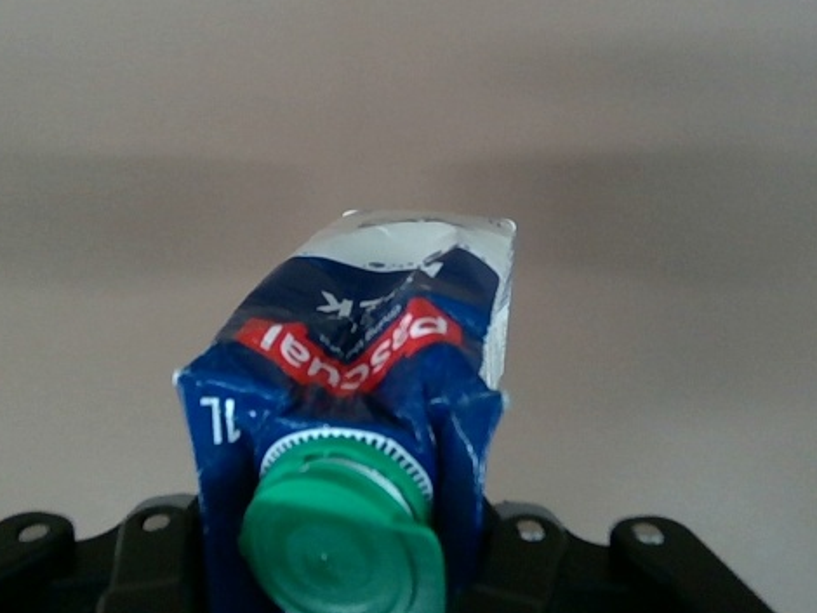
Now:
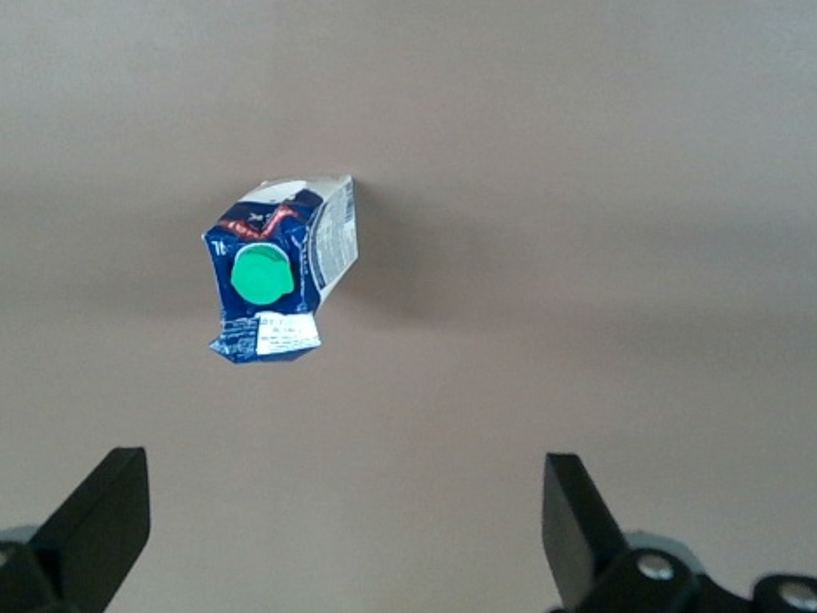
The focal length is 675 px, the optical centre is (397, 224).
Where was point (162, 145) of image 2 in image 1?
[206, 51]
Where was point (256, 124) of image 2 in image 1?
[322, 21]
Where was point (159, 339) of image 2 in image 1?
[216, 276]
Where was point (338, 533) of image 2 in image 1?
hidden
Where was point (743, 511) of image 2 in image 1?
out of view
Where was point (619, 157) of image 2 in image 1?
[748, 46]
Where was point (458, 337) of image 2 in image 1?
[554, 254]
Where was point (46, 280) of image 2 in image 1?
[77, 218]
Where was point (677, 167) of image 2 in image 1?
[811, 55]
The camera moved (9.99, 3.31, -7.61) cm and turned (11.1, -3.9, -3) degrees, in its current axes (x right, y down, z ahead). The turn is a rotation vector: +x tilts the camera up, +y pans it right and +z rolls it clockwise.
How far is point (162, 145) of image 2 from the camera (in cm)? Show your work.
Same point in image 1: (206, 51)
Lens distortion: small
With the camera's turn undone = (206, 51) rotated by (-11.1, 3.9, 3) degrees = (265, 179)
Shift in x = 265 − 162 = 103 px
Pixels from centre = 265 − 397 = -132 px
Depth = (focal length × move right − pixels from centre × move ahead) ÷ shift = (675 × 9.99 − (-132) × (-7.61)) ÷ 103 = (6743.25 − 1004.52) ÷ 103 = 5738.73 ÷ 103 = 55.7 cm
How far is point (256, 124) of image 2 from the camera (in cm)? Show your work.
Same point in image 1: (322, 21)
Lens distortion: small
With the camera's turn undone = (322, 21) rotated by (-11.1, 3.9, 3) degrees = (377, 156)
Shift in x = 377 − 256 = 121 px
Pixels from centre = 377 − 397 = -20 px
Depth = (focal length × move right − pixels from centre × move ahead) ÷ shift = (675 × 9.99 − (-20) × (-7.61)) ÷ 121 = (6743.25 − 152.2) ÷ 121 = 6591.05 ÷ 121 = 54.5 cm
